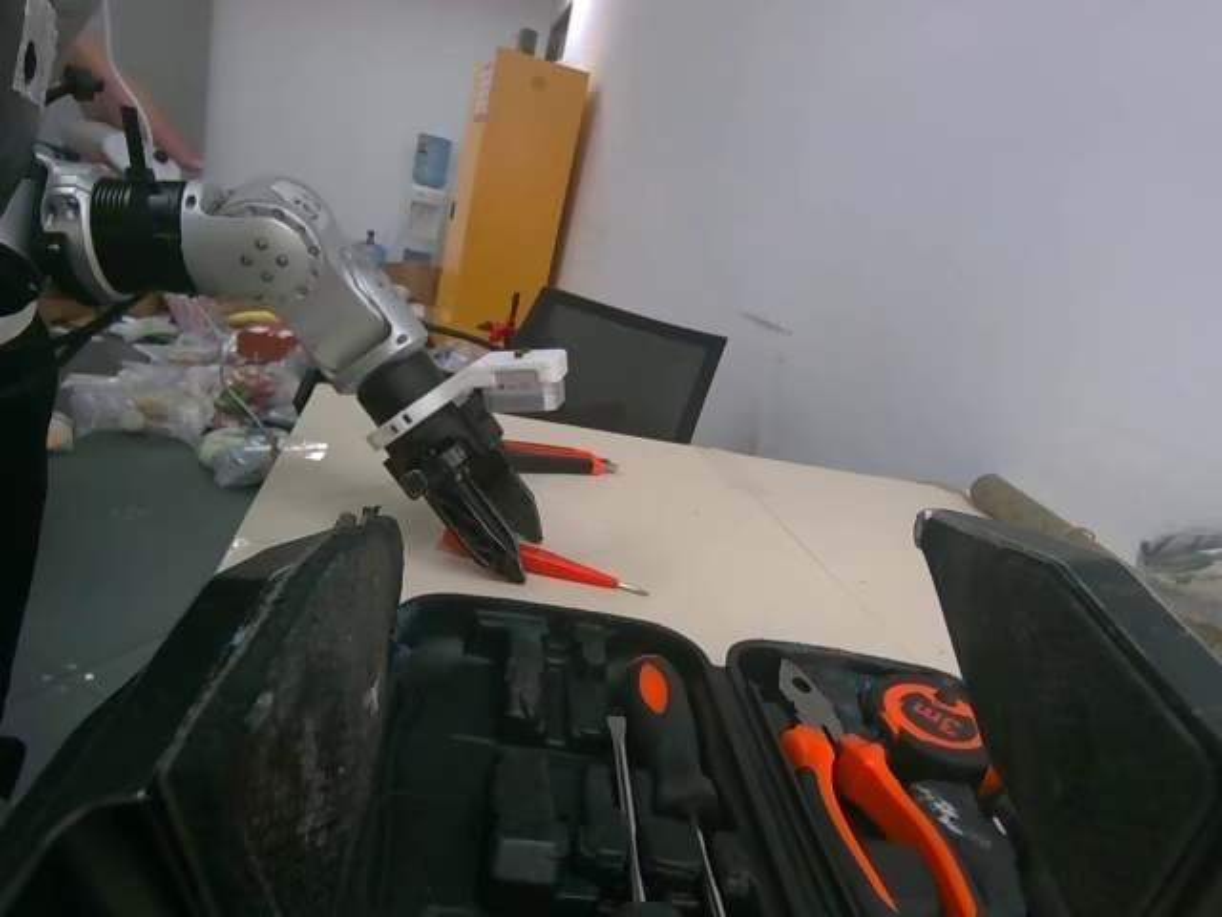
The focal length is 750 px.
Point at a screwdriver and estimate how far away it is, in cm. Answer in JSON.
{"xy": [659, 711], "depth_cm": 29.9}
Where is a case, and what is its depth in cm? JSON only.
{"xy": [325, 749], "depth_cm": 6.9}
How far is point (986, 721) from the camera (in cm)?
8.4
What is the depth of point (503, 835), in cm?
22.8
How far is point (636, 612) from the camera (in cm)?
42.0
